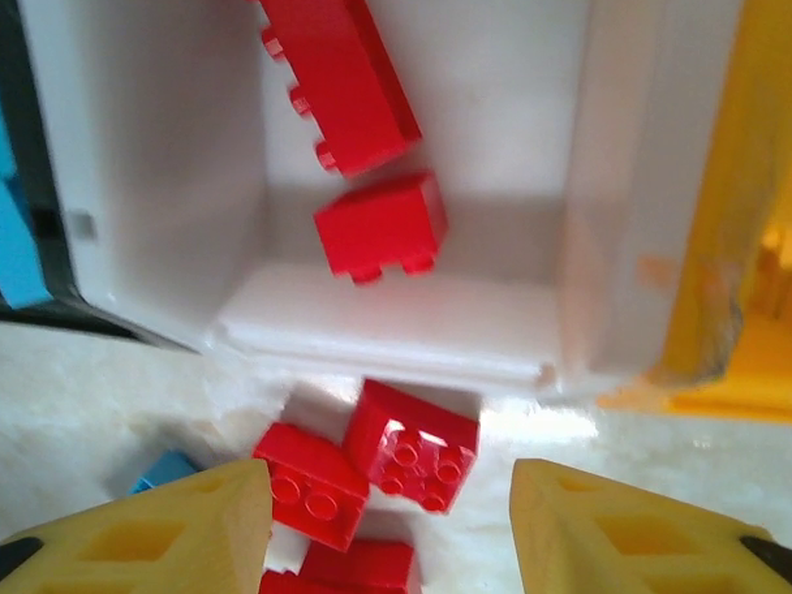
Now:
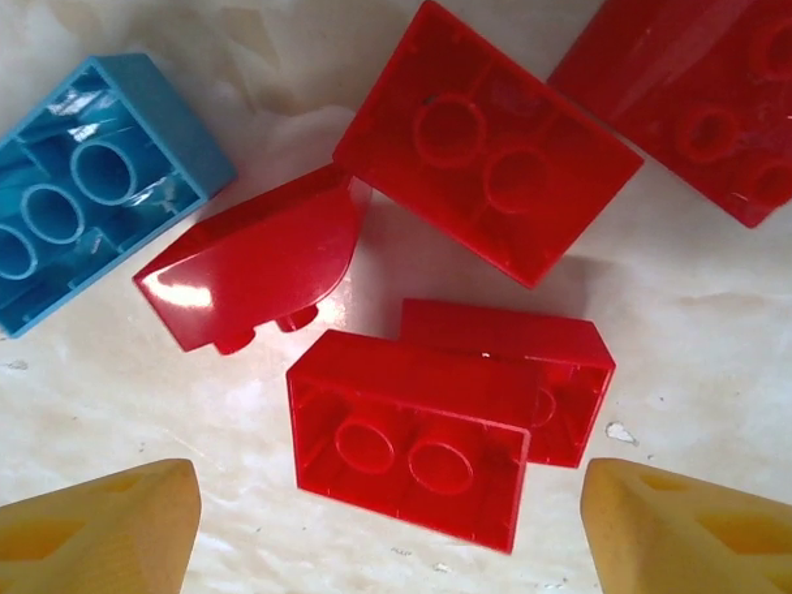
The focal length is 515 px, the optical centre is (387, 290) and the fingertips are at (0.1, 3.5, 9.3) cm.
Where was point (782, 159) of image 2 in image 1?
[427, 495]
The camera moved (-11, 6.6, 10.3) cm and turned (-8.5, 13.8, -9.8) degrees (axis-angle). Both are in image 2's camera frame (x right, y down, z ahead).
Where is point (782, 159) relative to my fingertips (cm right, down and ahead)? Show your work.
Same point in image 1: (427, 495)
Lens distortion: small
Without the rotation = (427, 495) rotated by (8.5, -13.8, 9.8) degrees = (275, 407)
Shift in x = 275 - 782 = -507 px
Pixels from centre = 275 - 387 = -112 px
Depth = (focal length × move right - pixels from centre × move ahead) / shift = (515 × (-11) - (-112) × 10.3) / (-507) = (-5665 - (-1153.6)) / (-507) = -4511.4 / (-507) = 8.9 cm
Right of the camera = (x - centre x) × depth / focal length = (782 - 387) × 8.9 / 515 = 6.8 cm
Down from the camera = (y - centre y) × depth / focal length = (159 - 290) × 8.9 / 515 = -2.3 cm
From the fingertips = (right, down, depth) - fingertips = (6.8, -2.3, 8.9) - (0.1, 3.5, 9.3) = (6.7, -5.8, -0.4) cm
Between the fingers? no
